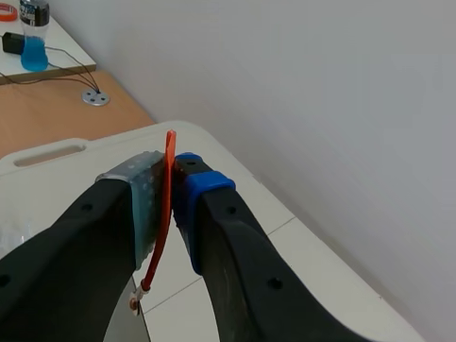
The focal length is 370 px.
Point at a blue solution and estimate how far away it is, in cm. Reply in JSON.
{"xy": [35, 60], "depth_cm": 99.6}
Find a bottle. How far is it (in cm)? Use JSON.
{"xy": [33, 5], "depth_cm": 88.6}
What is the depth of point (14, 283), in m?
0.063
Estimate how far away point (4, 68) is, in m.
0.965
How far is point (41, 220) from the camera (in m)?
0.448
